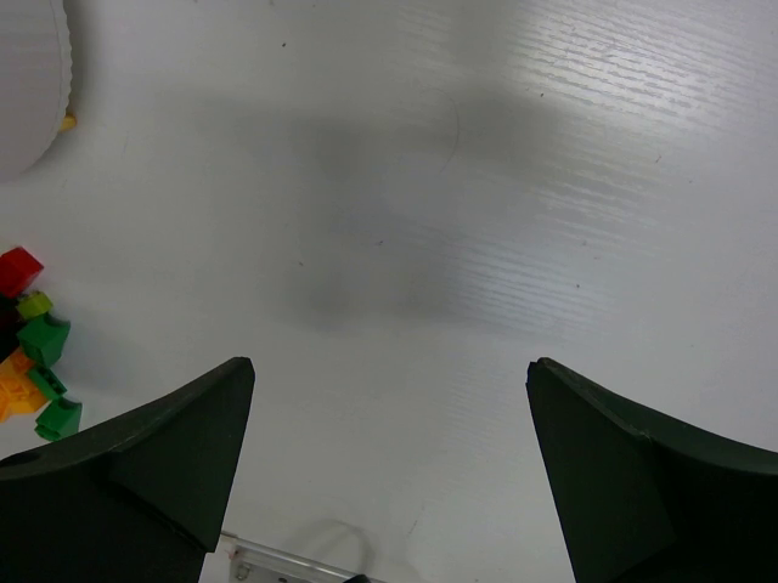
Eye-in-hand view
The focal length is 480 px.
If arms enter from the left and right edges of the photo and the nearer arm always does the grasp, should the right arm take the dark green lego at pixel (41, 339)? no
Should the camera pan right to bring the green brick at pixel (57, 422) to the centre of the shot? no
